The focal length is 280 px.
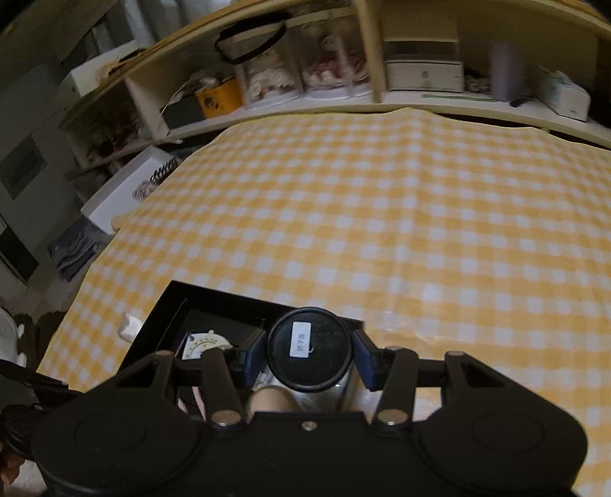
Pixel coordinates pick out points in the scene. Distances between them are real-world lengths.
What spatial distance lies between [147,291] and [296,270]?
21.5 centimetres

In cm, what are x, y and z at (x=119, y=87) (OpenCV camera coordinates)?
(-88.5, -81.8, 88.6)

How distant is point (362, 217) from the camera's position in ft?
1.14

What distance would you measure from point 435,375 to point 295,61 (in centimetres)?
72.4

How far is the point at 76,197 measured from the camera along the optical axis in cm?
153.2

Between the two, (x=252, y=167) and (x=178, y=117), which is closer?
(x=252, y=167)

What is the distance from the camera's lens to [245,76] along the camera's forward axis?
58.8 cm

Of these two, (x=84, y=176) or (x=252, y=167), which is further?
(x=84, y=176)

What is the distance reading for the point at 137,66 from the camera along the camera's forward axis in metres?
0.54

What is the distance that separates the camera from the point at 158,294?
0.34 metres

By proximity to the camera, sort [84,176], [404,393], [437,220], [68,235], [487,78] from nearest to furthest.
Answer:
[404,393]
[437,220]
[487,78]
[68,235]
[84,176]

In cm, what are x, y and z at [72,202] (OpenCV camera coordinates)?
(-178.9, -47.3, 152.0)

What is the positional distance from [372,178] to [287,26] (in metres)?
0.47

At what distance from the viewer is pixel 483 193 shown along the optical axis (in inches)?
12.87

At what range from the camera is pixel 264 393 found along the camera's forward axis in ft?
0.62

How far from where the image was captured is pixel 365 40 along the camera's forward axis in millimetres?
398

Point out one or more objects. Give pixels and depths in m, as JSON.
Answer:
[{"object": "box", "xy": [168, 306], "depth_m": 0.262}, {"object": "black-lidded round jar", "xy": [309, 344], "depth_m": 0.129}]

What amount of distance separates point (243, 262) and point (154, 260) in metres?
0.16
